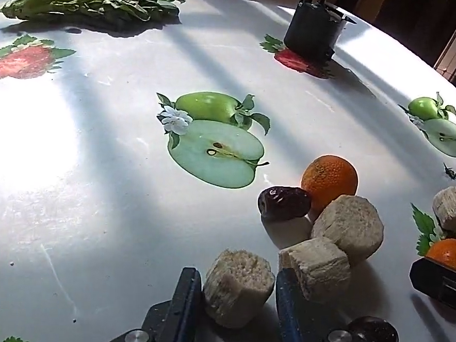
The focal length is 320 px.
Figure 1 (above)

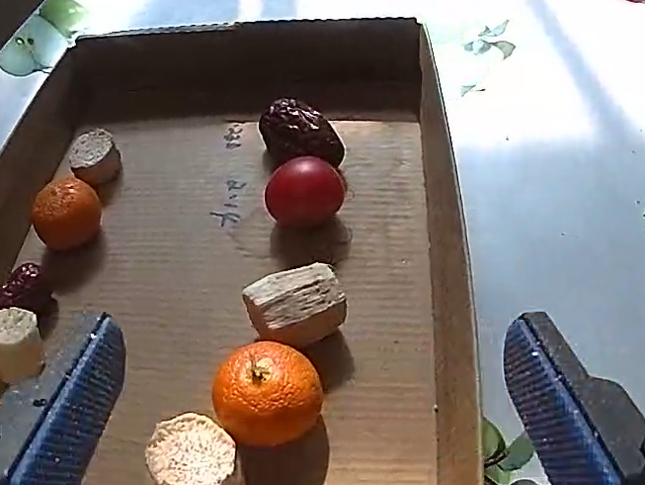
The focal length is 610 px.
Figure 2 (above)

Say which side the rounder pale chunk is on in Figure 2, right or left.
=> left
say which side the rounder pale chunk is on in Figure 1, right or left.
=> right
